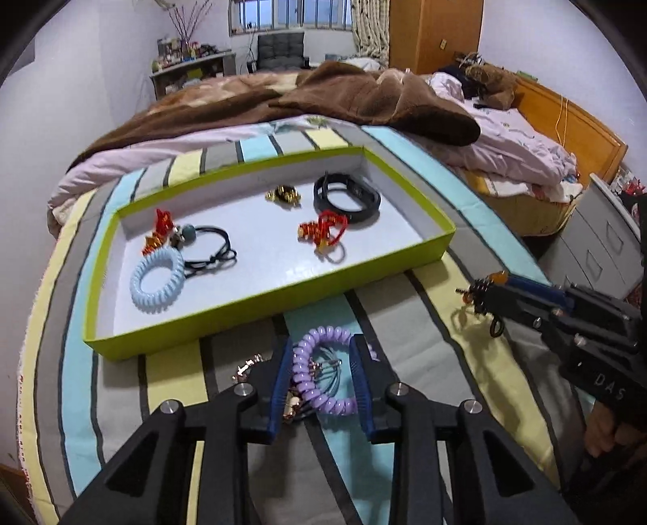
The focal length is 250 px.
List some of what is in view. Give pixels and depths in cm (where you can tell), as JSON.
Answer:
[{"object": "purple coil band", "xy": [323, 373]}, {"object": "striped cloth", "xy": [425, 323], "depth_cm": 16.0}, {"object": "green box", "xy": [259, 311], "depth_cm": 14.5}]

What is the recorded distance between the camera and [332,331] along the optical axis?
0.476 ft

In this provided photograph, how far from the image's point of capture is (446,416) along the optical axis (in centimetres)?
6.4

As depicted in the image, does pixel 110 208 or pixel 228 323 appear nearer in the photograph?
pixel 228 323

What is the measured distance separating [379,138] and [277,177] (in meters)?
0.211

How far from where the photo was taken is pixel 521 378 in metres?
0.129

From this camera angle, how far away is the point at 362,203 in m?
0.232

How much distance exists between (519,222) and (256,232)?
33.03 inches

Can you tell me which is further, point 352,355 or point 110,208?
point 110,208

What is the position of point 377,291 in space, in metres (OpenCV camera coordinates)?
(0.042, 0.009, 0.175)

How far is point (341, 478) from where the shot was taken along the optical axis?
100 millimetres

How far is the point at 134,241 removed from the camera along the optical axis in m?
0.200

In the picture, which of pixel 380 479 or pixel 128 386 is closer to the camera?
pixel 380 479

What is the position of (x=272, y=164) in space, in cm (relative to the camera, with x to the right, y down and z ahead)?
(-4.7, -11.5, 23.1)

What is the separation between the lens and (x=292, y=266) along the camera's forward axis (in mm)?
183

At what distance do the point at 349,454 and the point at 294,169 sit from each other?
9.90 inches

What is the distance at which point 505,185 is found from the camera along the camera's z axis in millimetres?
546

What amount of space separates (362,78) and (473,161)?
0.388 meters
